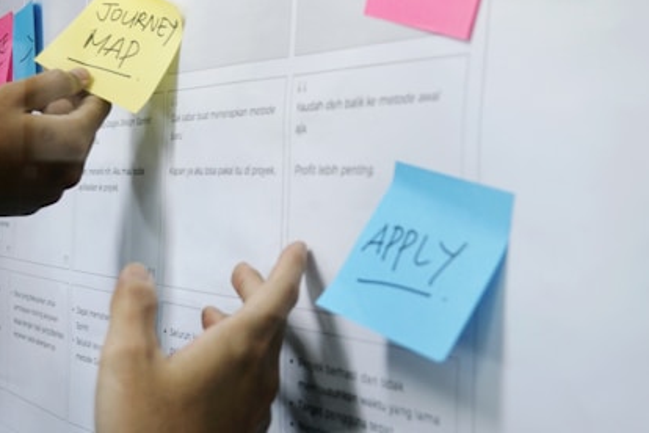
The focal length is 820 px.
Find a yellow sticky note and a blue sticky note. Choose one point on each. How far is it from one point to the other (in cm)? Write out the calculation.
Yellow sticky note: pixel (119, 43), depth ≈ 53.3 cm
Blue sticky note: pixel (424, 259), depth ≈ 37.7 cm
Offset across the image ≈ 21.1 cm
Depth offset = 53.3 - 37.7 = 15.6 cm
Distance = √(offset across the image² + depth offset²) = √(21.1² + 15.6²) = 26.2 cm
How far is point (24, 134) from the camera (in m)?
0.535
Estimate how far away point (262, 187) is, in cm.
45.1
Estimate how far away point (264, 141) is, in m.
0.452
